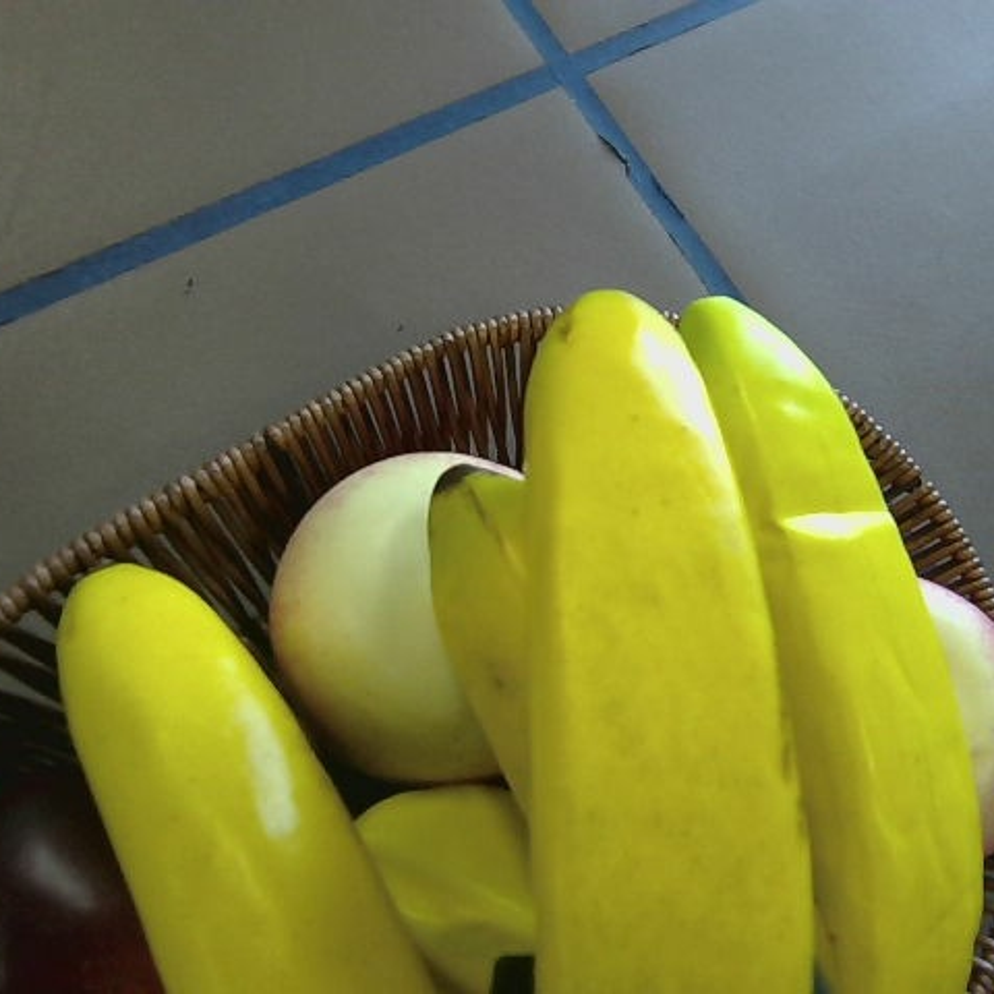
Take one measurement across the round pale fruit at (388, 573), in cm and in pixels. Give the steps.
Physical size: about 7.3 cm
Endpoints: (378, 776), (395, 455)
Apparent size = sqrt((395 - 378)^2 + (776 - 455)^2) = 321 px
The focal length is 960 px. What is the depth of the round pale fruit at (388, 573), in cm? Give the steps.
Depth = focal length * physical size / apparent size = 960 * 7.3 / 321 = 21.8 cm
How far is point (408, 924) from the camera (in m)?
0.190
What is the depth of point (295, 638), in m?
0.212
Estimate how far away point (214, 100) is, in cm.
31.4
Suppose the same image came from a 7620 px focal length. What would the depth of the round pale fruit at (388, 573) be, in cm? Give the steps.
Depth = focal length * physical size / apparent size = 7620 * 7.3 / 321 = 173.3 cm
